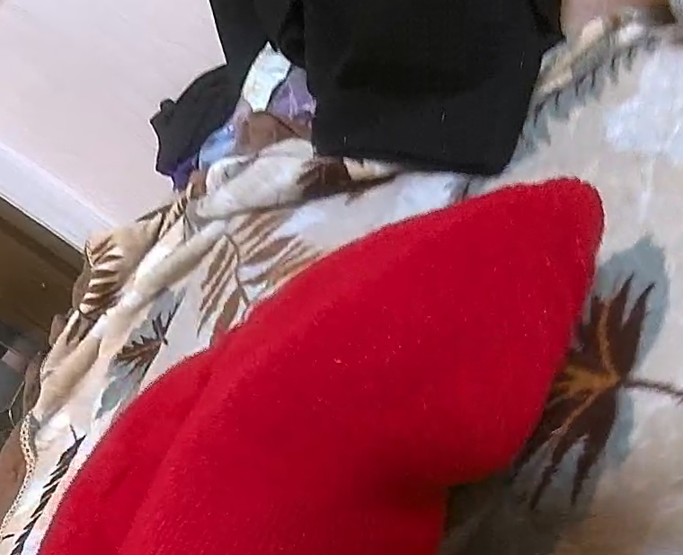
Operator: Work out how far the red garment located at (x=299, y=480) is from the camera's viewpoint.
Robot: 99 millimetres
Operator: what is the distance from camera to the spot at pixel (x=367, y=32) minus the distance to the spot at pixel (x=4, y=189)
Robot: -647 millimetres
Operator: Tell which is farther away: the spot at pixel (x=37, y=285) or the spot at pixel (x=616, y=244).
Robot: the spot at pixel (x=37, y=285)
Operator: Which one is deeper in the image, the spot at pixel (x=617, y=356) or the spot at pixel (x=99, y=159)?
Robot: the spot at pixel (x=99, y=159)
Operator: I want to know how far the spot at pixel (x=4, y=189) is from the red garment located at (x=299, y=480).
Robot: 1160 millimetres
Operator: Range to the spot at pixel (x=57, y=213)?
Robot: 1079 millimetres
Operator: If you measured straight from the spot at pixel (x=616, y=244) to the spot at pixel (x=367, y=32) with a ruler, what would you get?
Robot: 227 millimetres
